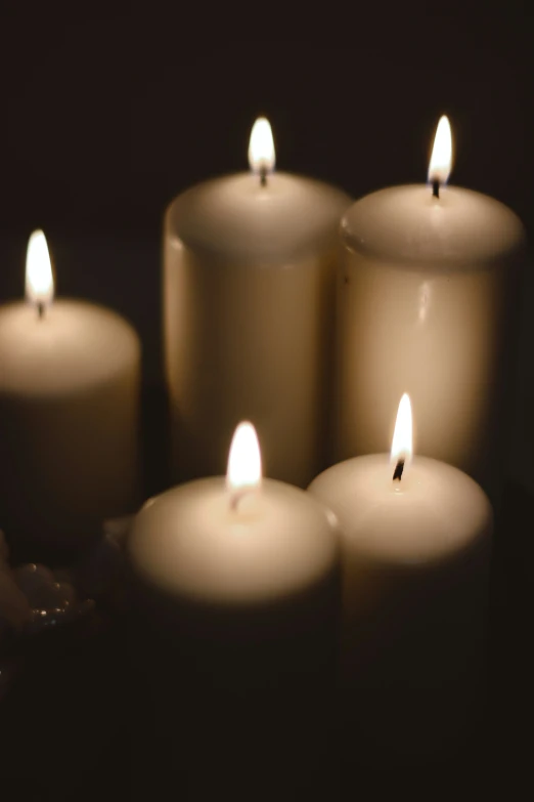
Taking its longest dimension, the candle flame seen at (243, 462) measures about 27 millimetres.
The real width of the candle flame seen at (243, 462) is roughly 11 millimetres.
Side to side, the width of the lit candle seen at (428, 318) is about 64 millimetres.
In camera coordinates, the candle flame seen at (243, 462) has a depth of 628 millimetres.
